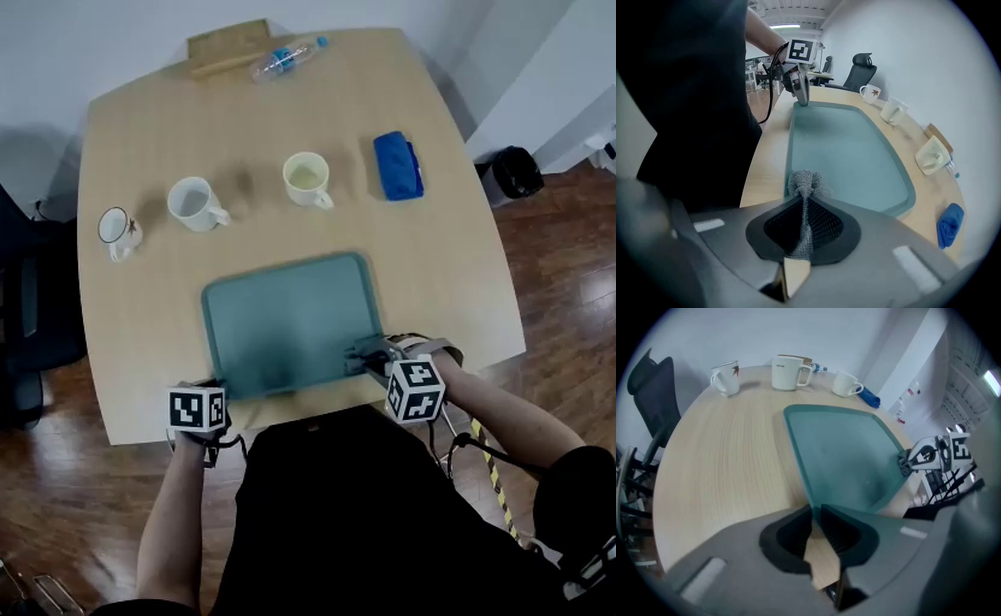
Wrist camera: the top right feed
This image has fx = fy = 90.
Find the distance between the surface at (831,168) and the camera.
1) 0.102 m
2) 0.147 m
2) 0.147 m
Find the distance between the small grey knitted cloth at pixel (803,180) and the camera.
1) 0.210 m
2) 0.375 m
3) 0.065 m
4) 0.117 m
4) 0.117 m
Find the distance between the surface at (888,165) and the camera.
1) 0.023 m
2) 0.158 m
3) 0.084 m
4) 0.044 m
2) 0.158 m
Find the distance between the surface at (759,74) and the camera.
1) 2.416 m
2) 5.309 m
1) 2.416 m
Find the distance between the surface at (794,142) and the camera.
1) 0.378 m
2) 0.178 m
2) 0.178 m
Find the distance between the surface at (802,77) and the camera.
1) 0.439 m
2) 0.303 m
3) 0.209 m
3) 0.209 m
